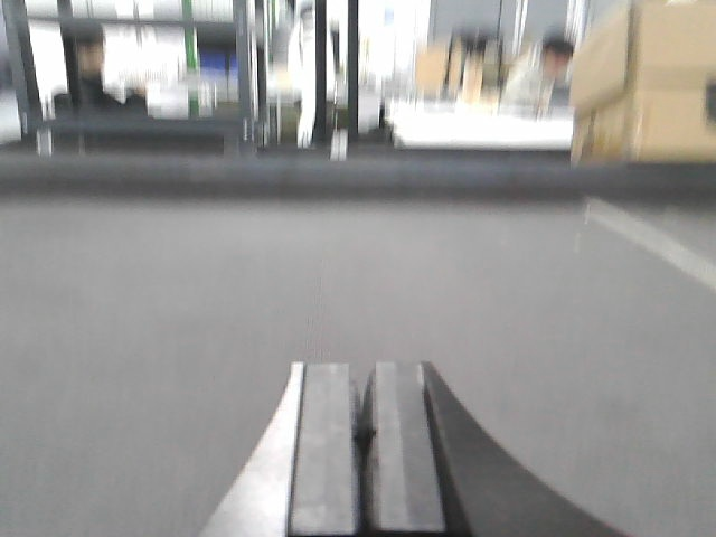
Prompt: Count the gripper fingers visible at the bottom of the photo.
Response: There are two gripper fingers.

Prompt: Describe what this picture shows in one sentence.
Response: A gripper with two fingers points across a bare grey surface toward a blurry, cluttered room with shelves, boxes and people in the background.

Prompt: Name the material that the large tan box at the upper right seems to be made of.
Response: Cardboard

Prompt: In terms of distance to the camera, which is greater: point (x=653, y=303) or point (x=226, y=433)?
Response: point (x=653, y=303)

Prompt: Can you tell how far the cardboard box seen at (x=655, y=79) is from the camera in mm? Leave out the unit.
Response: 862

